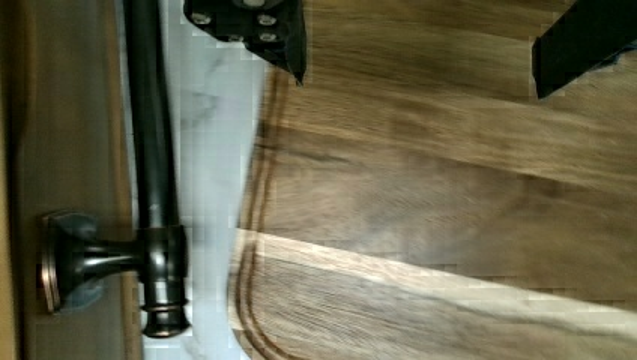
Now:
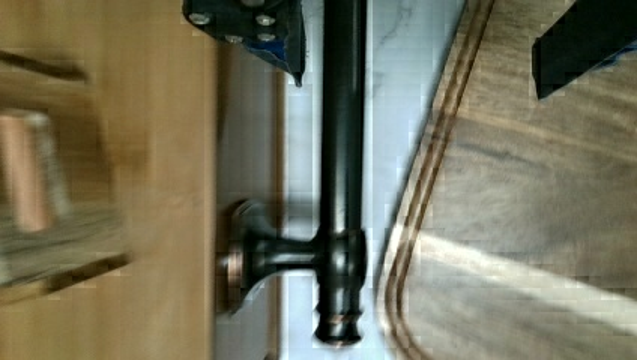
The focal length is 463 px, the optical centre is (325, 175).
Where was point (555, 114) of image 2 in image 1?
[362, 118]
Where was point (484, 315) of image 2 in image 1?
[326, 303]
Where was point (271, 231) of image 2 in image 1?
[97, 241]
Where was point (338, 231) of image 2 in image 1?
[156, 232]
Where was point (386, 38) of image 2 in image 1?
[216, 67]
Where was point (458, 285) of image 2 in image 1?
[299, 279]
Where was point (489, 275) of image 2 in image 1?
[324, 265]
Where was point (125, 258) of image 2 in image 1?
out of view
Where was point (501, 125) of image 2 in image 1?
[319, 131]
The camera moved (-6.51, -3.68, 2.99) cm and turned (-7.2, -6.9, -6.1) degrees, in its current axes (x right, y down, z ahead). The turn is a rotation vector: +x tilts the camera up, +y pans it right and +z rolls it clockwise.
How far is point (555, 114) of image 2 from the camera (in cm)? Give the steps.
Same point in image 1: (362, 118)
Lens distortion: small
Corrected for the turn = (362, 118) rotated by (7.2, 6.9, 6.1) degrees = (430, 64)
Shift in x = 430 - 555 = -125 px
Pixels from centre = 430 - 325 = 105 px
Depth = (focal length * move right - pixels from centre * move ahead) / shift = (463 * (-6.51) - 105 * 2.99) / (-125) = (-3014.13 - 313.95) / (-125) = -3328.08 / (-125) = 26.6 cm
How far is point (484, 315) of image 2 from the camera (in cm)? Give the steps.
Same point in image 1: (326, 303)
Lens distortion: small
Corrected for the turn = (326, 303) rotated by (7.2, 6.9, 6.1) degrees = (371, 245)
Shift in x = 371 - 484 = -113 px
Pixels from centre = 371 - 325 = 46 px
Depth = (focal length * move right - pixels from centre * move ahead) / shift = (463 * (-6.51) - 46 * 2.99) / (-113) = (-3014.13 - 137.54) / (-113) = -3151.67 / (-113) = 27.9 cm
